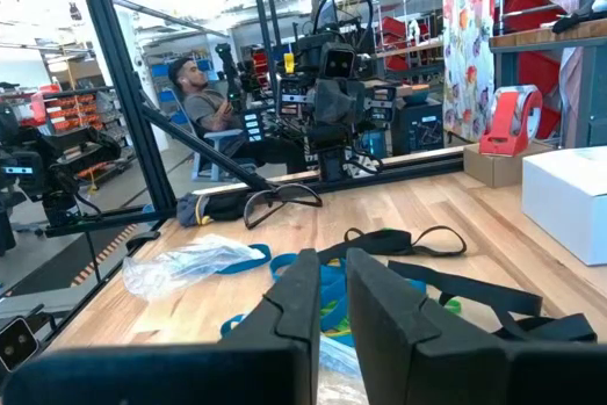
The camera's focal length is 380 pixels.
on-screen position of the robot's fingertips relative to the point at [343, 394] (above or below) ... Above.
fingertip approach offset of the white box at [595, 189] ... 0.25 m.
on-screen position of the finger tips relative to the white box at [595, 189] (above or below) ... Below.
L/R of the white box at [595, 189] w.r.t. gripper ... Right.
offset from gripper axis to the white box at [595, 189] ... Right 0.28 m, then down 0.06 m.
